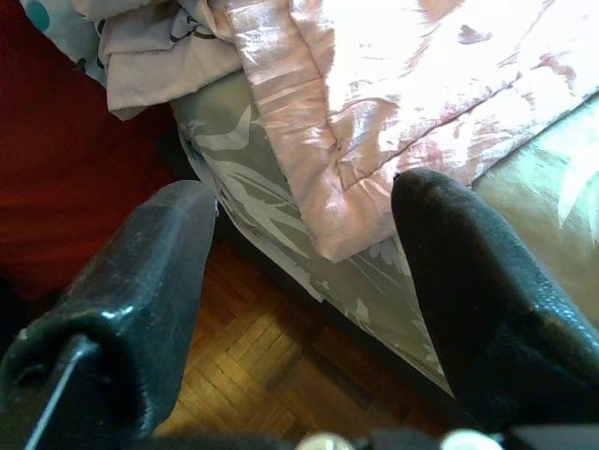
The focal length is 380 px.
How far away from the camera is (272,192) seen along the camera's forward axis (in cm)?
36.4

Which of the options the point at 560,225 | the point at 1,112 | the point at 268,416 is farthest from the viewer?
the point at 268,416

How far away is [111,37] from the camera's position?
32.5 cm

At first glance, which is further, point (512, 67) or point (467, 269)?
point (512, 67)

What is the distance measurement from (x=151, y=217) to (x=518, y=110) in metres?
0.272

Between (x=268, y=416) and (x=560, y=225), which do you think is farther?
(x=268, y=416)

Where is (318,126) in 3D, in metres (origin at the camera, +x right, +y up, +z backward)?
(0.017, 0.073, -0.286)

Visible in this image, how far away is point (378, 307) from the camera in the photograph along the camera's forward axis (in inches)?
14.43

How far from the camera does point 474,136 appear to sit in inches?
10.00

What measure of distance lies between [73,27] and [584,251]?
1.543 ft

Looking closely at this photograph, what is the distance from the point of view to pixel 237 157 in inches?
14.58

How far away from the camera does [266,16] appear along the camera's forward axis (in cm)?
29.6

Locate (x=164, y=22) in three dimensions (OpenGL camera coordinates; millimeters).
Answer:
(-115, 175, -325)

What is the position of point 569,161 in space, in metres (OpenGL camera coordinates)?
(0.184, 0.040, -0.247)

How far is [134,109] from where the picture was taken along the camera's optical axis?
357 millimetres

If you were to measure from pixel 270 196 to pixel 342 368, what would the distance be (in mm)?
354

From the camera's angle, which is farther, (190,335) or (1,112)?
(1,112)

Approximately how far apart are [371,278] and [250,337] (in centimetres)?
35.2

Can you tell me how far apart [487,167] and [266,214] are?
0.718 ft

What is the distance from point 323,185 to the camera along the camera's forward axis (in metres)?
0.282

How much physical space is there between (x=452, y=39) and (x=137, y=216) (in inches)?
11.81

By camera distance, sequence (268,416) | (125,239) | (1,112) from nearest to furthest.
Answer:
(125,239) < (1,112) < (268,416)

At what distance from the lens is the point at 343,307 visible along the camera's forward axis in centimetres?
42.4
